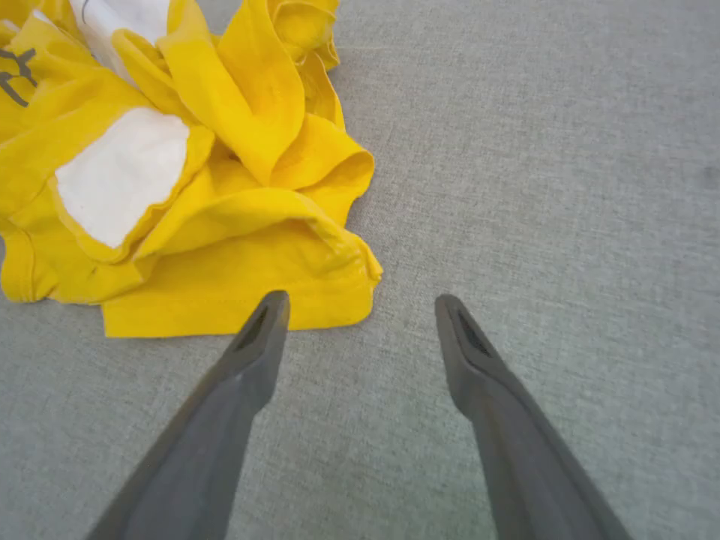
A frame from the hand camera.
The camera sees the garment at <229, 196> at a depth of 0.113 metres.
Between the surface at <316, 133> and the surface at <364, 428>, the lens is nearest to the surface at <364, 428>.
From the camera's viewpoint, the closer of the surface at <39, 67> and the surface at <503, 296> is the surface at <503, 296>.
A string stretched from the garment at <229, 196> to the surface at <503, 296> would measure 0.097 metres.
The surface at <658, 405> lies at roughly 0.109 metres from the camera.
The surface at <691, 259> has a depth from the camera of 0.125 metres.
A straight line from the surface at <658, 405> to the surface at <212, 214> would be 0.147 metres long.
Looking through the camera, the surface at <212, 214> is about 0.115 metres away.
